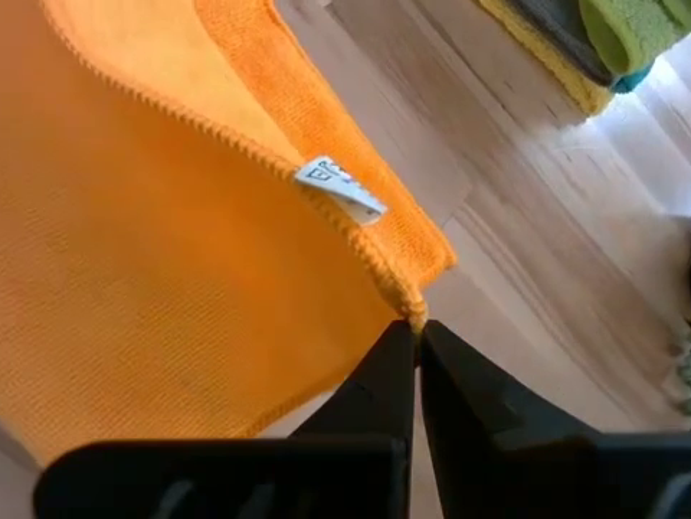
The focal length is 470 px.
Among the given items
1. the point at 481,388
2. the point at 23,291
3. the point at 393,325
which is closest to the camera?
the point at 481,388

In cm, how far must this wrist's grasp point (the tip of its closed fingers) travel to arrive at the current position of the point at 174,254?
11.5

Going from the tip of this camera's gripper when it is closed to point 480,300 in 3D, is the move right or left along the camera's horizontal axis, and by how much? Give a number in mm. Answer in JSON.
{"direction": "right", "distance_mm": 51}

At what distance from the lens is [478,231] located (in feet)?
0.79

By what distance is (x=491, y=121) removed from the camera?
25.0 cm

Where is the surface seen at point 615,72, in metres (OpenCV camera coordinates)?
(0.140, -0.096, 0.231)

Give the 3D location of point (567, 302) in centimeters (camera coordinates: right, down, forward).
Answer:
(12.4, 2.4, 25.1)

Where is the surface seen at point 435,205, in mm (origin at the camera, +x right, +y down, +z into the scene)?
(46, -27, 234)

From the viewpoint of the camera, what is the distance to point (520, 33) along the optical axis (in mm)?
260

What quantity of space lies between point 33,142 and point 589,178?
0.897ft

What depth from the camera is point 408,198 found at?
22.6 cm

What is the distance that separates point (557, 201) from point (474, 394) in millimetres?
220

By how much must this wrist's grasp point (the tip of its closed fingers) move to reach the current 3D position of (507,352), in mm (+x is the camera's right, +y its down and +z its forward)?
(66, 29, 128)

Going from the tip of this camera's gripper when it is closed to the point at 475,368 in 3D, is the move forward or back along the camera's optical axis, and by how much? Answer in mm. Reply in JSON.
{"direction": "back", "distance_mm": 30}

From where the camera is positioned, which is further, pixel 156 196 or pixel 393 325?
pixel 156 196

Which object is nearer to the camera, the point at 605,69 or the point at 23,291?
the point at 23,291

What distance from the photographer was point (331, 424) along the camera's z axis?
6.1cm

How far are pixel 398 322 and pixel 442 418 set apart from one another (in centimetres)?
2.7

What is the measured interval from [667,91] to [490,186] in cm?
16.1

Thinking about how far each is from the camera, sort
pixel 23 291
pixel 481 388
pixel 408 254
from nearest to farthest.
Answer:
pixel 481 388
pixel 23 291
pixel 408 254

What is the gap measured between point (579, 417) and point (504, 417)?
221 mm

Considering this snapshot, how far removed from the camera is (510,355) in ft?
0.78

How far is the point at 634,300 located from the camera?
265 mm

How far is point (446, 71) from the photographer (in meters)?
0.25

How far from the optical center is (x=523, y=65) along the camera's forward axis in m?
0.26

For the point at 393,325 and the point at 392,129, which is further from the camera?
the point at 392,129

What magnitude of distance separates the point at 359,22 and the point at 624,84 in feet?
0.49
